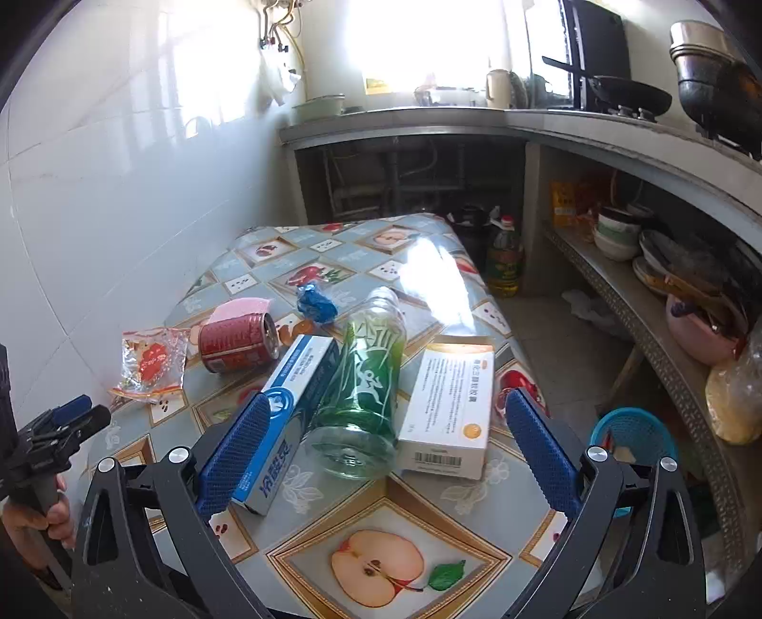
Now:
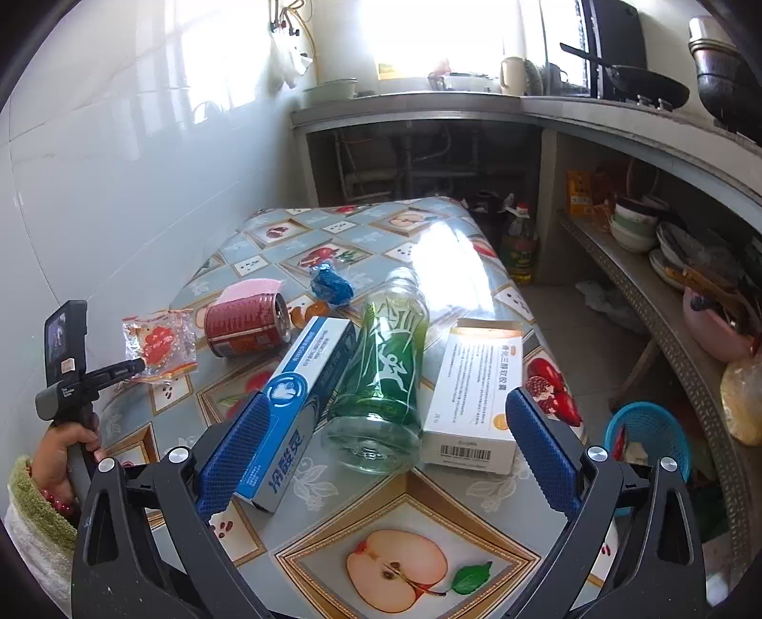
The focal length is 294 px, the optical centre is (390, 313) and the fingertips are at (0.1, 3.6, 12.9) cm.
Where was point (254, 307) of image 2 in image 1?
[244, 326]
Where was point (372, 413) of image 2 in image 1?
[351, 424]
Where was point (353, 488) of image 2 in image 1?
[336, 492]
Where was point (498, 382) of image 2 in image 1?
[469, 394]
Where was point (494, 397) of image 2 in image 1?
[464, 408]
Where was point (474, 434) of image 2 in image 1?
[445, 443]
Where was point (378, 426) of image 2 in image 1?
[356, 435]
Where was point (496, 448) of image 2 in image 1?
[466, 455]
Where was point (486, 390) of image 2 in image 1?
[457, 402]
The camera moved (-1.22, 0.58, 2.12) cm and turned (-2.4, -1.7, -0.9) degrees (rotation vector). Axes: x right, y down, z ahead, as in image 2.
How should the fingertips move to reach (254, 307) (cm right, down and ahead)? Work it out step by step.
Same point in image 1: (244, 326)
Lens distortion: small
Without the rotation = (244, 326) rotated by (2.4, 1.7, 0.9) degrees = (255, 311)
Shift in y = 311 - 307 = 4 px, too small to triangulate
Estimated depth: about 29.1 cm
Right of the camera: about -14.6 cm
Down from the camera: about -0.6 cm
From the fingertips = (right, down, depth) - fingertips = (-14.6, -0.6, 29.1) - (0.1, 3.6, 12.9) = (-14.7, -4.2, 16.2) cm
Between the fingers? no
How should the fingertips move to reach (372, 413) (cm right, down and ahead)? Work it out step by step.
Same point in image 1: (351, 424)
Lens distortion: too large to triangulate
Estimated depth: about 17.5 cm
Right of the camera: about -1.1 cm
Down from the camera: about 6.2 cm
From the fingertips = (right, down, depth) - fingertips = (-1.1, 6.2, 17.5) - (0.1, 3.6, 12.9) = (-1.2, 2.6, 4.6) cm
Between the fingers? no
